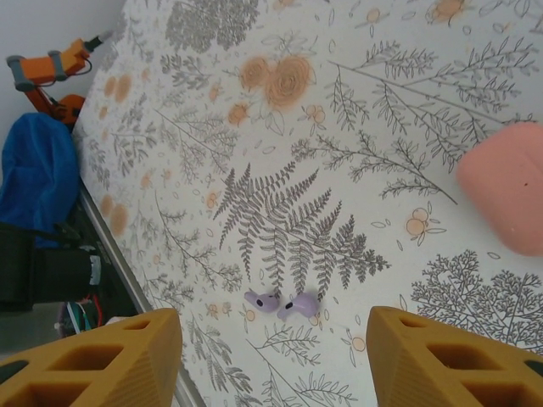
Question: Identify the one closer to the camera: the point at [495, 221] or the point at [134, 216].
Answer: The point at [495, 221]

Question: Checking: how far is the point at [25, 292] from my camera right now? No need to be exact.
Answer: 33 cm

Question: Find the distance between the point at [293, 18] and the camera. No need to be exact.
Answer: 28 cm

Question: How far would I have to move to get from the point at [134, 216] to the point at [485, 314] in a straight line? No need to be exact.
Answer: 35 cm

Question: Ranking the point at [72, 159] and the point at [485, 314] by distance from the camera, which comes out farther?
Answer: The point at [72, 159]

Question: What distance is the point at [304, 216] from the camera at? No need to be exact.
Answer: 24 cm

